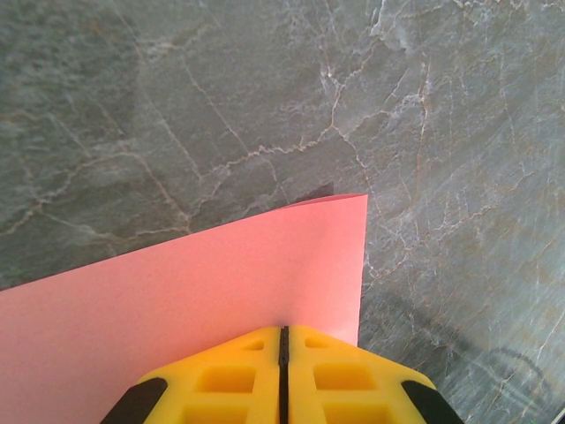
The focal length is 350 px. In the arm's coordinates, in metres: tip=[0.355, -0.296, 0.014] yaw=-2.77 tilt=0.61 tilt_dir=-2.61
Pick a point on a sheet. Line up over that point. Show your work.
Sheet: pixel (194, 283)
Going straight down, the gripper lands at: (281, 340)
Gap right in the image ~ -0.023 m
Gap up in the image ~ 0.027 m
Image right, in the arm's axes = (cos(yaw), sin(yaw)) = (cos(-2.77), sin(-2.77)) = (-0.932, -0.363)
Image up, in the arm's axes = (-sin(yaw), cos(yaw)) = (0.363, -0.932)
Move = gap right * image right + gap up * image up = -0.023 * (-0.932, -0.363) + 0.027 * (0.363, -0.932) = (0.031, -0.017) m
New position = tip + move = (0.355, -0.296) + (0.031, -0.017) = (0.386, -0.313) m
Distance to move = sqrt(0.031**2 + (-0.017)**2) = 0.035 m
Lined up already (within 0.02 m)? 0.035 >= 0.02, so no
